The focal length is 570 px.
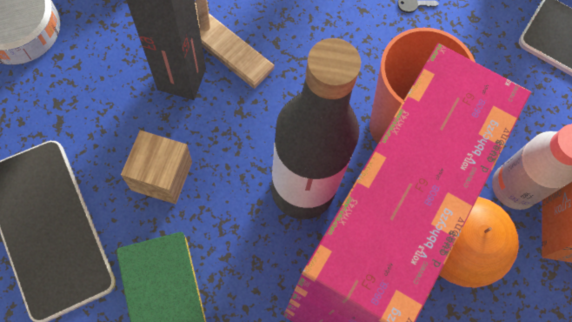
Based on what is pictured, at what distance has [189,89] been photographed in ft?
1.783

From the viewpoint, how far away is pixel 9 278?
0.495m

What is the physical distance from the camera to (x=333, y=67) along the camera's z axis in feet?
1.051

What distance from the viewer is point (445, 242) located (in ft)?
0.965

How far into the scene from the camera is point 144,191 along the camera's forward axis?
516 mm

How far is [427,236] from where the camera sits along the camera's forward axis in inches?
11.60

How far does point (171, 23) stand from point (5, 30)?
0.664ft

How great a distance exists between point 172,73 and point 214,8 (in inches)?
4.62

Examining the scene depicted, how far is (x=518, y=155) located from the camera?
498 mm

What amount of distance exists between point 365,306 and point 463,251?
204 mm

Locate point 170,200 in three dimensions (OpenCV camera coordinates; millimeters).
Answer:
(-105, 36, 519)

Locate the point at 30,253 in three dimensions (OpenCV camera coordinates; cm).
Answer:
(-22.3, 8.1, 49.6)

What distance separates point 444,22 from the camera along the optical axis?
2.005 ft
